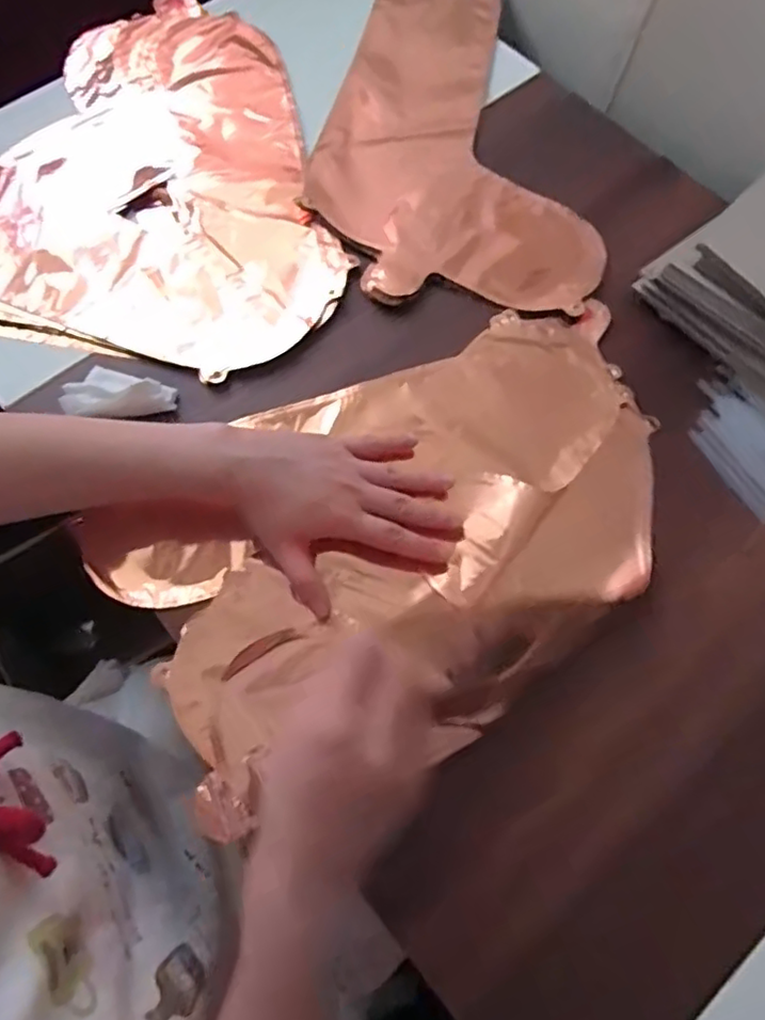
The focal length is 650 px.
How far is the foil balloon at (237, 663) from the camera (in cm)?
44.8
